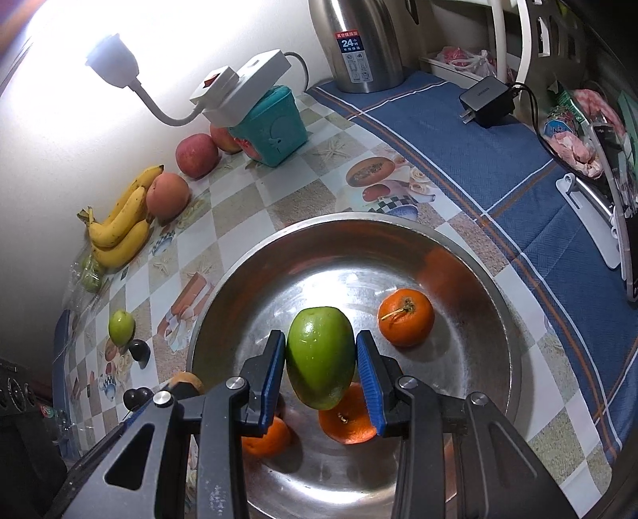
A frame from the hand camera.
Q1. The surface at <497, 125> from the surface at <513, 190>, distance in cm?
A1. Around 12 centimetres, point to point.

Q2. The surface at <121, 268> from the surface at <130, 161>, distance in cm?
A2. Around 21 centimetres, point to point.

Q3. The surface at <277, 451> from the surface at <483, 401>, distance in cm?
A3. Around 13 centimetres, point to point.

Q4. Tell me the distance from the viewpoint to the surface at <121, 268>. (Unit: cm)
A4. I'd estimate 35 centimetres.

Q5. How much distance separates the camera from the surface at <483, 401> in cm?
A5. 6 centimetres from the camera.

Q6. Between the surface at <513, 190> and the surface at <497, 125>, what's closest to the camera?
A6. Looks like the surface at <513, 190>.

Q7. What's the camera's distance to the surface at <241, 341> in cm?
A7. That's 20 centimetres.

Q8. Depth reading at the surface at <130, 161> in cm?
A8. Maybe 33 centimetres.

